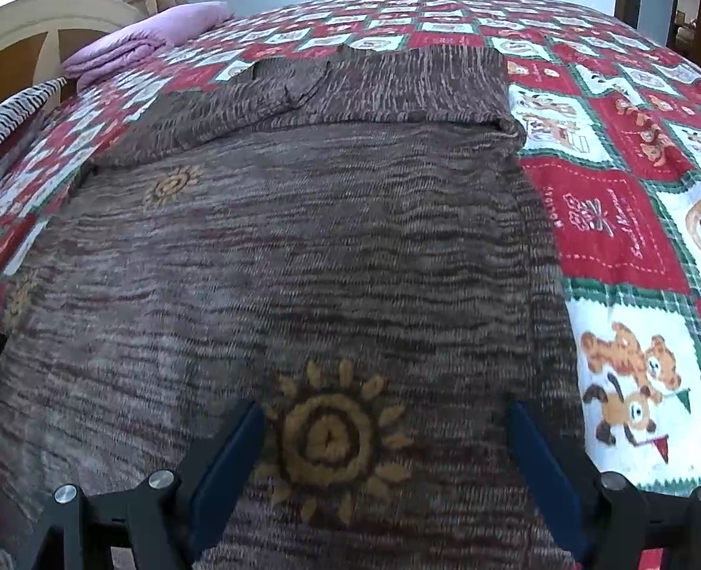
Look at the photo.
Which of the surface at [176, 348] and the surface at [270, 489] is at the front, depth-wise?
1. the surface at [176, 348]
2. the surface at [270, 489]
2. the surface at [270, 489]
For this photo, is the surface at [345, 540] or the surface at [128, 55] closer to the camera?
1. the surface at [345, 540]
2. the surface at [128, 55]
1. the surface at [345, 540]
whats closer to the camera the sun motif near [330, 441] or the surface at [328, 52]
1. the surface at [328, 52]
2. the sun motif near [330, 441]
2. the sun motif near [330, 441]
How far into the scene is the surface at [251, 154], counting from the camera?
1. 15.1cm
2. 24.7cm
2. 24.7cm
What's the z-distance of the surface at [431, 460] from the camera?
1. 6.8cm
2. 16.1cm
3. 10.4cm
3. 10.4cm
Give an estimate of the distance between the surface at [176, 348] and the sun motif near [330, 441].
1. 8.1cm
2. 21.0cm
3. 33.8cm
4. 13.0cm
1. 8.1cm
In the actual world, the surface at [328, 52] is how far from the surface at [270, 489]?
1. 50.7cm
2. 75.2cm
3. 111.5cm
1. 50.7cm
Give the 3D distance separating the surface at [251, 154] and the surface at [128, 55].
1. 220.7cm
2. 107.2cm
2. 107.2cm
